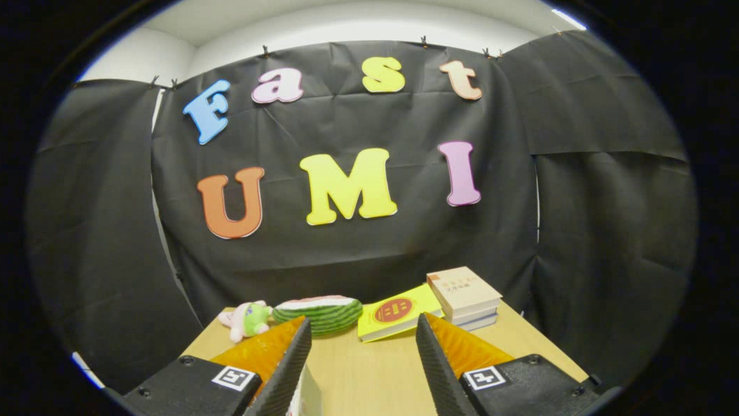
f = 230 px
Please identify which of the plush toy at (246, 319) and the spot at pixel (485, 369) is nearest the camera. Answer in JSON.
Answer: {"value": "spot at pixel (485, 369)"}
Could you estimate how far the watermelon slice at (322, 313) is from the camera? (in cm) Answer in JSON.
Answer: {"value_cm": 61.5}
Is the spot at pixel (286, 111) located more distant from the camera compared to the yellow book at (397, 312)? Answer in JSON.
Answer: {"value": true}
